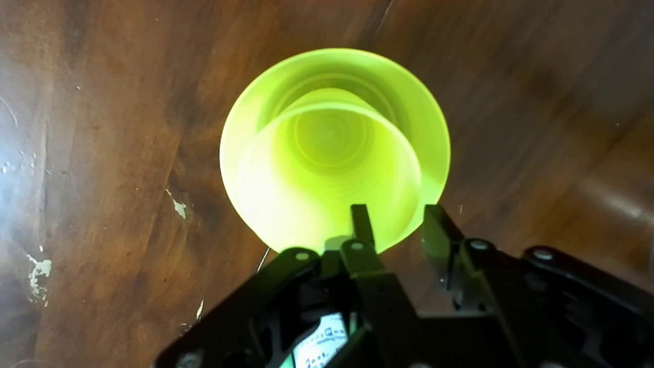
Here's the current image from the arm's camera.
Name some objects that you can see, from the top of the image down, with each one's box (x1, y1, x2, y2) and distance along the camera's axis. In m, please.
yellow-green plastic bowl: [220, 49, 450, 252]; 0.201 m
yellow-green plastic bowl: [238, 88, 421, 253]; 0.227 m

